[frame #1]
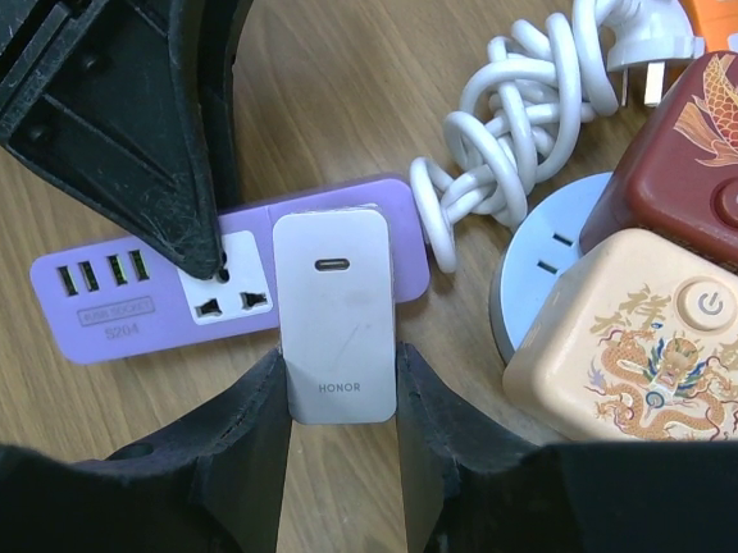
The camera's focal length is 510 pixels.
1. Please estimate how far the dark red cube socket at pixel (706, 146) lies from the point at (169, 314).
0.191 m.
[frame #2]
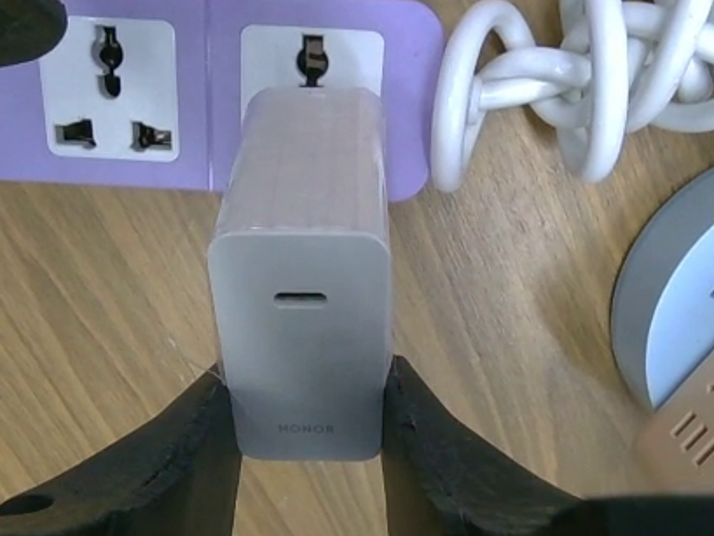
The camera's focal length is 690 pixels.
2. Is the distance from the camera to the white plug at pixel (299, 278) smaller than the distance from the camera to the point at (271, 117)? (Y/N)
Y.
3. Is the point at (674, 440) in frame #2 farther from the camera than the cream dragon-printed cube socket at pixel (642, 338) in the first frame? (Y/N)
Y.
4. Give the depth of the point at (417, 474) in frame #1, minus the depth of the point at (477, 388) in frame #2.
-0.141 m.
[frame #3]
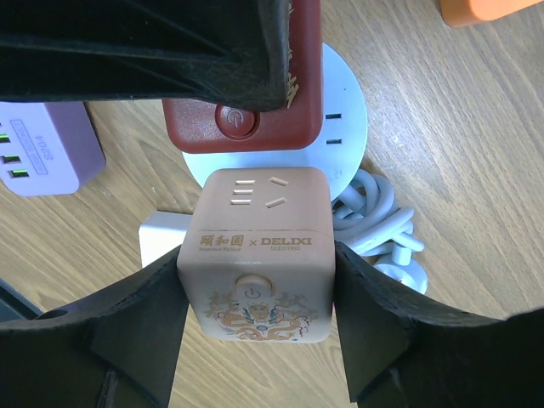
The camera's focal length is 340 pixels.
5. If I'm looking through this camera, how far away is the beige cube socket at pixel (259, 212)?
0.128 m.
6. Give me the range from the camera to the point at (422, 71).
0.185 m.
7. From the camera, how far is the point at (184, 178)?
0.223 m.
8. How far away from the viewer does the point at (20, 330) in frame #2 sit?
0.224 m.
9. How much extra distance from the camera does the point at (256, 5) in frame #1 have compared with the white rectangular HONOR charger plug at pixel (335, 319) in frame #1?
0.138 m.
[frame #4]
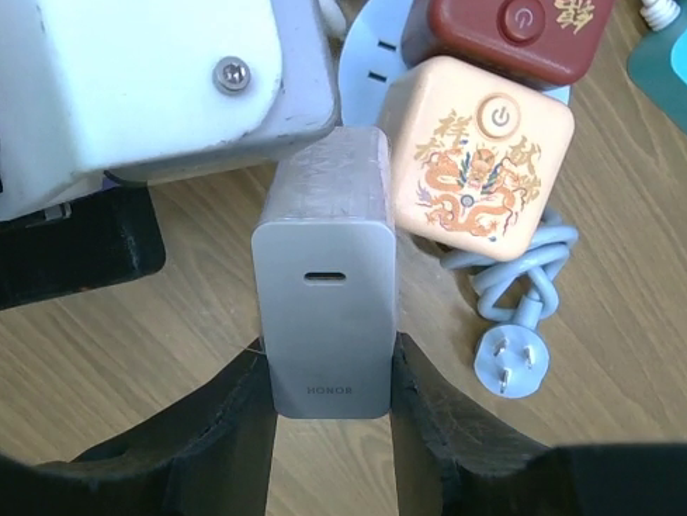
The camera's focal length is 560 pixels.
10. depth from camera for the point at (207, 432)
0.085 m.
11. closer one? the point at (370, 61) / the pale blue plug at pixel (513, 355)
The point at (370, 61).
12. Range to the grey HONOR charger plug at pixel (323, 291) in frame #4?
0.113 m.
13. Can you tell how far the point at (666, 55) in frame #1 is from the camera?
0.195 m.
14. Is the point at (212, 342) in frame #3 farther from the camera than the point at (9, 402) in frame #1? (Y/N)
Y.
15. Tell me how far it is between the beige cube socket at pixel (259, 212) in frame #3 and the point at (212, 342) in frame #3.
0.202 m.
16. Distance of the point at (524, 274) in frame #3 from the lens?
0.236 m.
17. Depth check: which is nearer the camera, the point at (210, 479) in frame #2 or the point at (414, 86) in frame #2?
The point at (210, 479) in frame #2.
